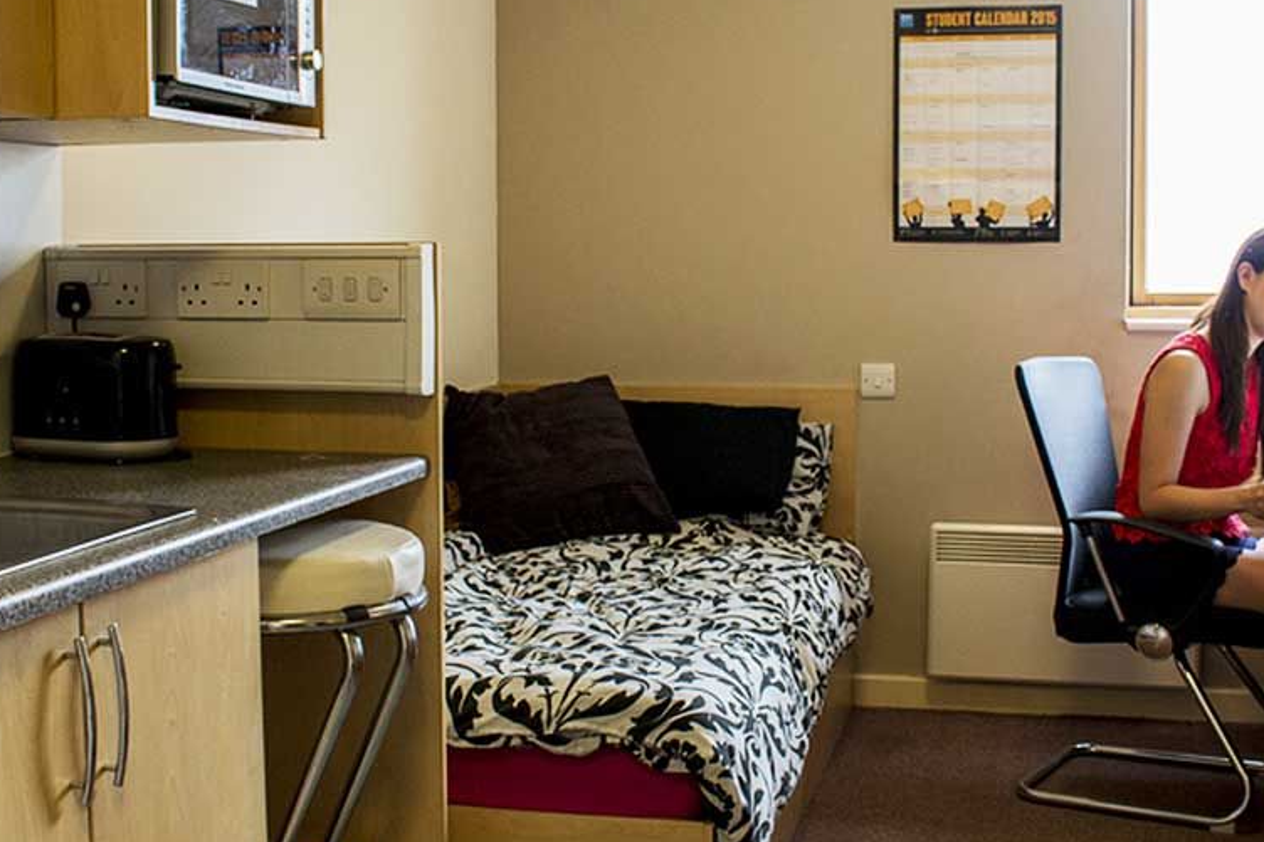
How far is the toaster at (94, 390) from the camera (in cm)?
243.9
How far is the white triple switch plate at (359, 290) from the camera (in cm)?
247.9
